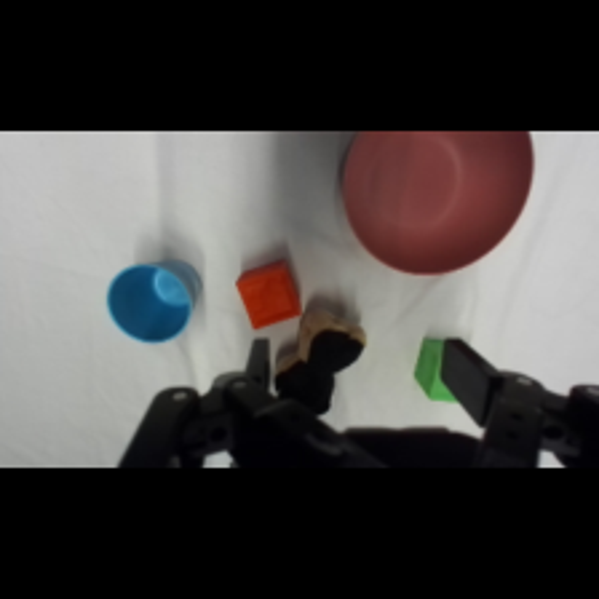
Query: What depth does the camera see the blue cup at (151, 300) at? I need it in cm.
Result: 37.0 centimeters
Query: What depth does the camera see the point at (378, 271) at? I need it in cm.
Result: 38.5 centimeters
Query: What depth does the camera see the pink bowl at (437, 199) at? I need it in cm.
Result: 36.0 centimeters
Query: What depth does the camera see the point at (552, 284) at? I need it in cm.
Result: 39.6 centimeters
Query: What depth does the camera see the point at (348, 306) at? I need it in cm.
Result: 39.7 centimeters
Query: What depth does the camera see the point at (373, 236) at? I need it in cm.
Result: 34.7 centimeters
